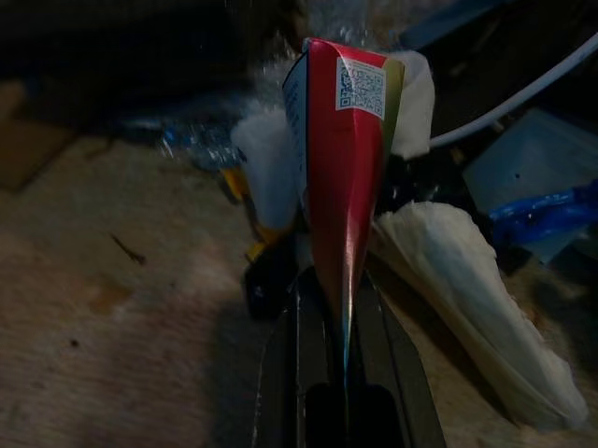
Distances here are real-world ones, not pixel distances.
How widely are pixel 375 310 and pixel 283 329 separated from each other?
0.02 m

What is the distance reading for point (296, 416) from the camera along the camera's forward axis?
0.205 ft

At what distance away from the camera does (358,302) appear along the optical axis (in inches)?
3.23

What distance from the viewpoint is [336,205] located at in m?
0.09

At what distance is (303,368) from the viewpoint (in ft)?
0.23

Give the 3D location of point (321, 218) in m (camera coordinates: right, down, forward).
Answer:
(0.005, 0.000, 0.091)

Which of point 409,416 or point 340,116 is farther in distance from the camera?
point 340,116

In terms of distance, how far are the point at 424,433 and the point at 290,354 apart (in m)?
0.03

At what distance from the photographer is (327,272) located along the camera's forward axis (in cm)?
8.4

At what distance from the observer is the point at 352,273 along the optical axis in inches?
3.21

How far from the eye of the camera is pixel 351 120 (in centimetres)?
9.7

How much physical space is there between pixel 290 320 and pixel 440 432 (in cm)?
3.3

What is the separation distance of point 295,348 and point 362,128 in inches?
2.21

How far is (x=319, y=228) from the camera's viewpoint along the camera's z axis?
91 millimetres

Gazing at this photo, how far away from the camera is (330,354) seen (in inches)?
2.92

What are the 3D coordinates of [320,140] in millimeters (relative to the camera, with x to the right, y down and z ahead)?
(5, -20, 98)

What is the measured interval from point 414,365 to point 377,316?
0.01m

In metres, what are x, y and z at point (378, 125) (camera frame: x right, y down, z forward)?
(0.021, -0.025, 0.100)
